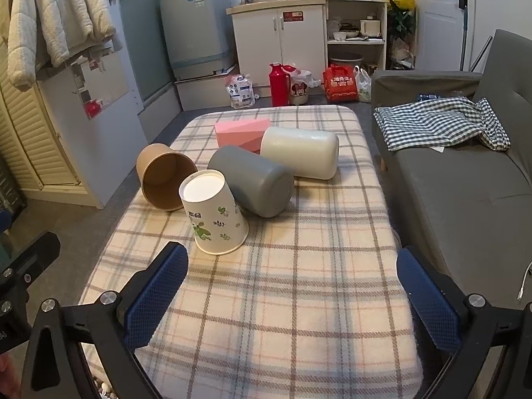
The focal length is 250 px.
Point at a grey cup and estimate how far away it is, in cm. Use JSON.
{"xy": [253, 180], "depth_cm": 29.2}
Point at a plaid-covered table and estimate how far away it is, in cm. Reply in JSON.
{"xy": [277, 315], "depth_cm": 22.0}
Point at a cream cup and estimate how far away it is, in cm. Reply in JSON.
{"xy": [300, 153], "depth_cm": 34.2}
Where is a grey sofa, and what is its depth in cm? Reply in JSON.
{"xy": [497, 192], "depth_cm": 57.0}
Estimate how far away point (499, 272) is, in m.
0.39
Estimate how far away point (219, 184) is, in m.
0.26
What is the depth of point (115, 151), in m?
1.23
